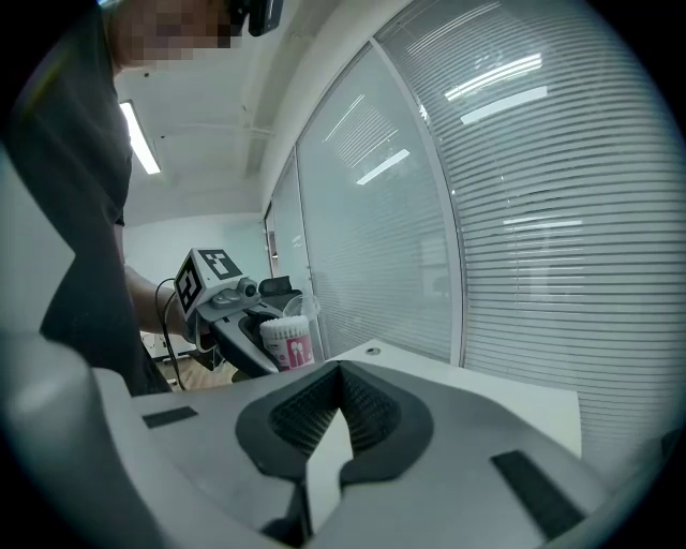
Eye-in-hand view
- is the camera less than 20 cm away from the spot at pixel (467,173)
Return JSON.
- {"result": false}
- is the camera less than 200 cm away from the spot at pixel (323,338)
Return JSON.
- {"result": true}
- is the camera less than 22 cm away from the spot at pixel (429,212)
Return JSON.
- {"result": false}
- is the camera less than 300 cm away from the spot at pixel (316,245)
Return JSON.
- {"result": true}
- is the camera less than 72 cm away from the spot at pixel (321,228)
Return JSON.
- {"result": false}
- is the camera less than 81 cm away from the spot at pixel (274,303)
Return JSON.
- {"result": false}
